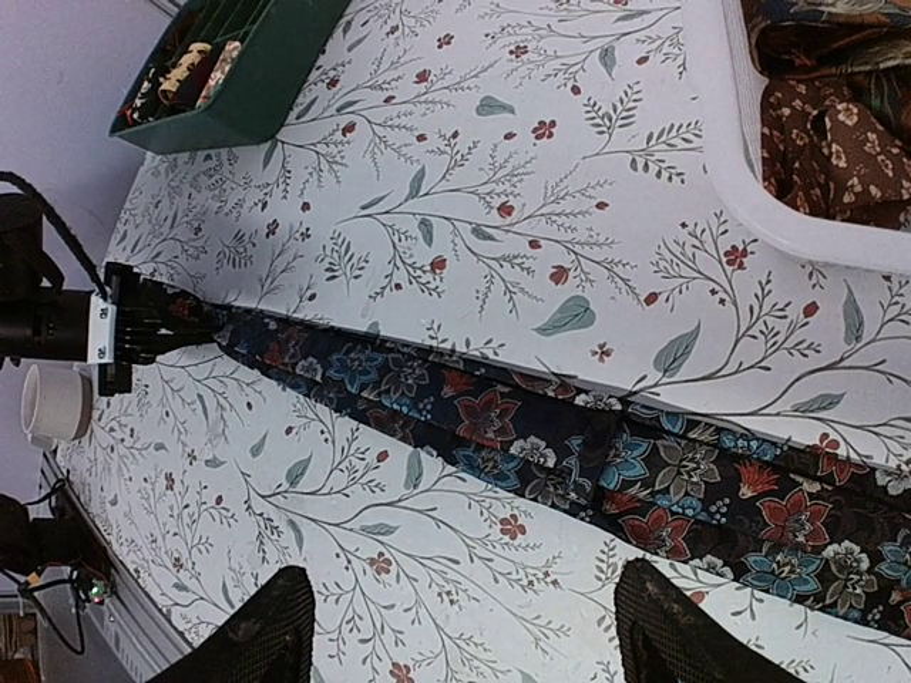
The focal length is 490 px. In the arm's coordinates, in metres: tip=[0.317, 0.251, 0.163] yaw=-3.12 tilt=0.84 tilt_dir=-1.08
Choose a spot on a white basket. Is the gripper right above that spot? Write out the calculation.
White basket: pixel (729, 84)
Going straight down, the gripper lands at: (596, 519)
Offset right in the picture ≈ 0.085 m
Offset up in the picture ≈ 0.145 m
Picture right, in the arm's axes = (cos(yaw), sin(yaw)) = (cos(-3.12), sin(-3.12)) = (-1.000, -0.022)
Picture up, in the arm's axes = (-sin(yaw), cos(yaw)) = (0.022, -1.000)
Move = offset right × picture right + offset up × picture up = 0.085 × (-1.000, -0.022) + 0.145 × (0.022, -1.000) = (-0.082, -0.147) m
Goal = tip + move = (0.317, 0.251) + (-0.082, -0.147) = (0.235, 0.104) m
Length of the move = √((-0.082)² + (-0.147)²) = 0.168 m
Lined up (within 0.02 m)? 0.168 ≥ 0.02, so no
